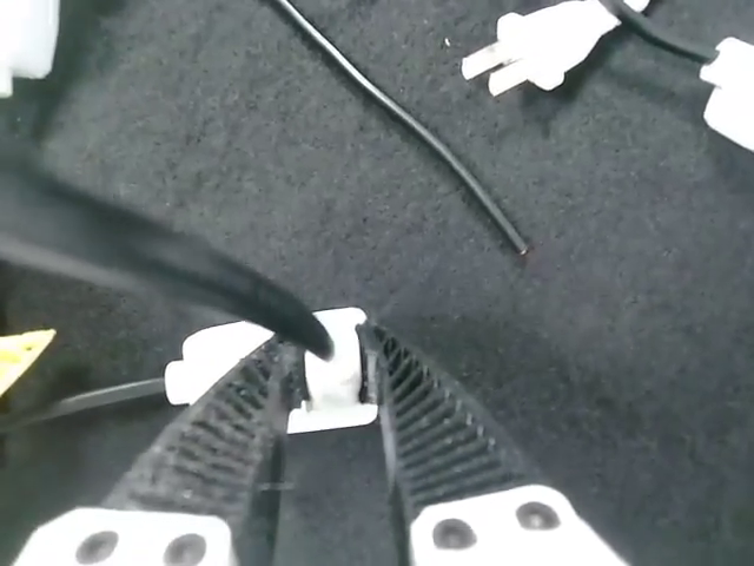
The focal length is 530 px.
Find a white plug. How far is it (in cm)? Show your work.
Location: (728, 114)
Opposite edges: (726, 39), (726, 136)
Apparent size = 136 - 39 = 97 px
Physical size: about 2.4 cm
Depth = focal length * physical size / apparent size = 530 * 2.4 / 97 = 13.1 cm
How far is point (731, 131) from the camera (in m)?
0.141
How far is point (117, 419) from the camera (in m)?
0.153
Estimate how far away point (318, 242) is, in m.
0.147
